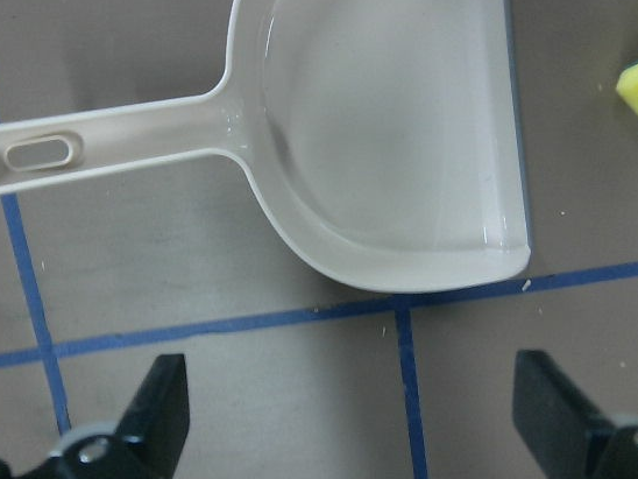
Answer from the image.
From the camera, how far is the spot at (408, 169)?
Around 33.7 centimeters
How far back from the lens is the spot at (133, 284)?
Around 35.4 centimeters
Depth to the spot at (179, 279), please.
Around 35.4 centimeters
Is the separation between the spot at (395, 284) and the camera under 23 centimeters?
No
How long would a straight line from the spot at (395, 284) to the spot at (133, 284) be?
Around 16.9 centimeters
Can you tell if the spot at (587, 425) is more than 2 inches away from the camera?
Yes
